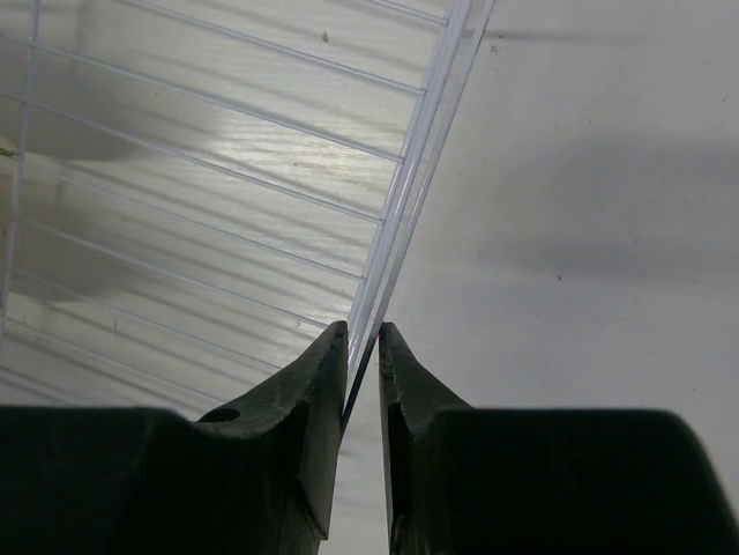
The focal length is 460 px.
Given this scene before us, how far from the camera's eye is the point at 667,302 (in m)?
0.22

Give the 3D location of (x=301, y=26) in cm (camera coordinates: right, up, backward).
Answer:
(-3.7, 12.1, -21.8)

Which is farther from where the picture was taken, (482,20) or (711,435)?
(711,435)

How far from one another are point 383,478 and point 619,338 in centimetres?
15.3

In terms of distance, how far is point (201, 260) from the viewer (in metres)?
0.25

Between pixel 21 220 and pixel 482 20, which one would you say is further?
pixel 21 220

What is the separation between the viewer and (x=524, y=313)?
234mm

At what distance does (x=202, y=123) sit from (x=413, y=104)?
11.0 centimetres

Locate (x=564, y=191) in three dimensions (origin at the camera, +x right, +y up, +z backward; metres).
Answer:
(0.090, 0.040, -0.218)

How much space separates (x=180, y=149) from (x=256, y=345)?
114 millimetres

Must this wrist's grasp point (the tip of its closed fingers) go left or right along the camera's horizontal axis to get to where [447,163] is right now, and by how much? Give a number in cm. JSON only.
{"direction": "right", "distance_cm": 3.9}

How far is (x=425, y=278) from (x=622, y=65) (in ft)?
0.44

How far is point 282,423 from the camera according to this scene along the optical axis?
0.07 meters

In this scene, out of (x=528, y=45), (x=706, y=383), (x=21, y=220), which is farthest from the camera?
(x=21, y=220)

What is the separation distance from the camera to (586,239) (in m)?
0.22

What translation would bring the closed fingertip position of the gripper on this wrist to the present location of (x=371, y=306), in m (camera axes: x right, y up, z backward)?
(0.001, 0.001, -0.095)

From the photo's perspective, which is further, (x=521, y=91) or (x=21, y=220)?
(x=21, y=220)

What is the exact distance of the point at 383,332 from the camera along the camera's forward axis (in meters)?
0.13

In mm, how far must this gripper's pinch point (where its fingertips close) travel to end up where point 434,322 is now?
99

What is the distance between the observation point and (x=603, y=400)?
238 millimetres

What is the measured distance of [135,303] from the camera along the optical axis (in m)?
0.26

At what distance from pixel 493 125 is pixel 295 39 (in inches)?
4.15

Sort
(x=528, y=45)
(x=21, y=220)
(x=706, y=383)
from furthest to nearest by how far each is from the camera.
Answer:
(x=21, y=220) → (x=706, y=383) → (x=528, y=45)

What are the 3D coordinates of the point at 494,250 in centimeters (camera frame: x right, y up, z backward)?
(5.9, 1.3, -22.9)

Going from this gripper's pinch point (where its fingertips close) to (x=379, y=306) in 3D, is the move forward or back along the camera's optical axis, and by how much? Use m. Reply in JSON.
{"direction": "forward", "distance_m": 0.092}

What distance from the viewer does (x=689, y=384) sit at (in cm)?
23.0

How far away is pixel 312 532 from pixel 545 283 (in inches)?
7.06
